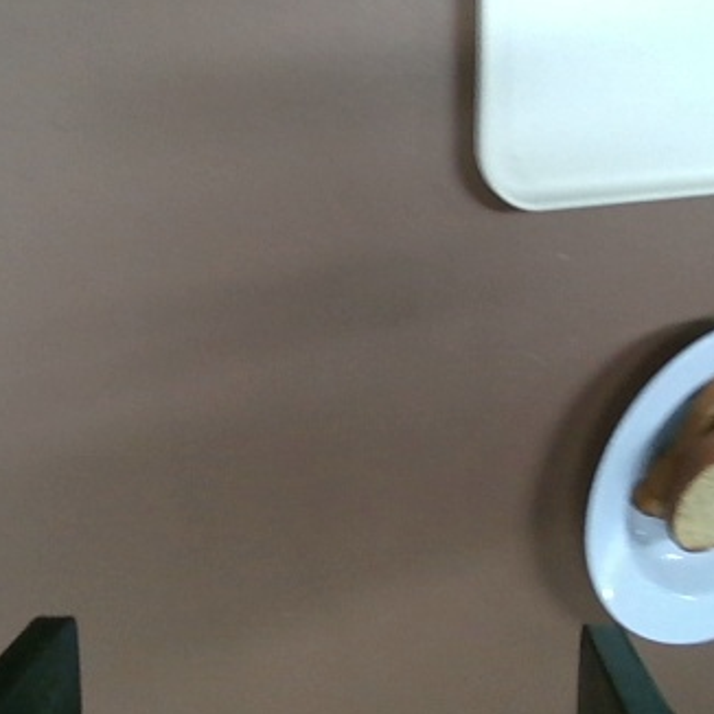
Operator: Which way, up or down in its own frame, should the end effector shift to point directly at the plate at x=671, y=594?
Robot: down
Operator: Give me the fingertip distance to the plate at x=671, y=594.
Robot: 435 mm
